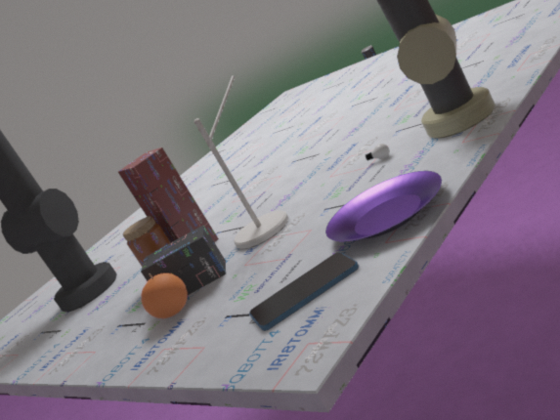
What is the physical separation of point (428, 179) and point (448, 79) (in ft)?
0.79

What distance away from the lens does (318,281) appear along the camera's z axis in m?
0.94

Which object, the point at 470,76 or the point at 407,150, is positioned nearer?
the point at 407,150

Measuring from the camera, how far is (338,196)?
48.07 inches

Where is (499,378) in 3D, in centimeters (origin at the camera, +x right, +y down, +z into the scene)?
(64.2, 49.2, 204.7)

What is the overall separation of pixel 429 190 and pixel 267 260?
28.5 cm

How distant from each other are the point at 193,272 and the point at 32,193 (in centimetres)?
43.9

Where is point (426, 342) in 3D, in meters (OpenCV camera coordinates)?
(0.501, 0.453, 2.396)

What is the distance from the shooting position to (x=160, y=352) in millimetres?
1018

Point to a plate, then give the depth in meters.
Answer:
(383, 206), 1.064 meters

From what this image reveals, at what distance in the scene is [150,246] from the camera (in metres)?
1.27

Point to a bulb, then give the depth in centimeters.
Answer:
[378, 152], 126.2 centimeters

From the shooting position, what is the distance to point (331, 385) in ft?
2.43

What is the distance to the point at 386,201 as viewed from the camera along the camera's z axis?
1075mm

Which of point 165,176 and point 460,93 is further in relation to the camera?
point 165,176

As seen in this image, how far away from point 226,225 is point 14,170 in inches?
16.83

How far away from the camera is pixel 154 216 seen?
1.31 metres

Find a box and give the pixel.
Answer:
[164,194]

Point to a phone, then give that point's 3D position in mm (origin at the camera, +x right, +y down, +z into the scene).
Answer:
(302, 290), at (30, 108, 936)

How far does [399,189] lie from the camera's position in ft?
3.54
